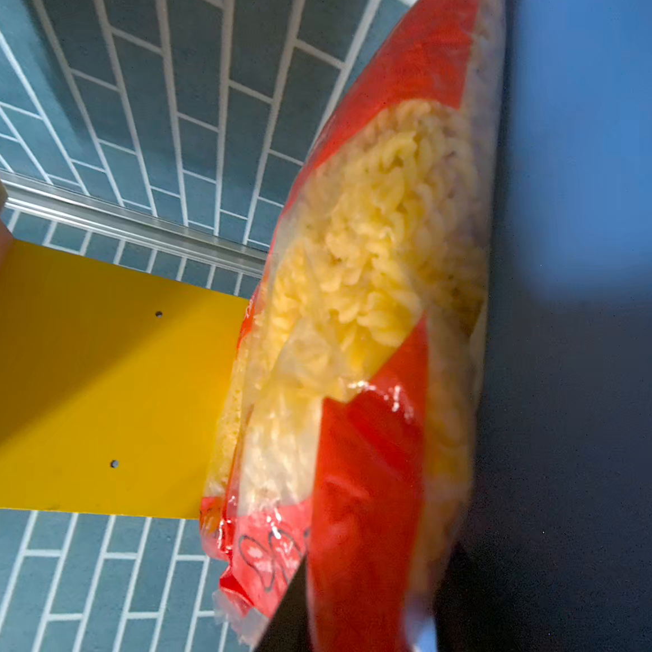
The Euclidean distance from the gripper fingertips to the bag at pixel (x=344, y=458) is 38 mm.
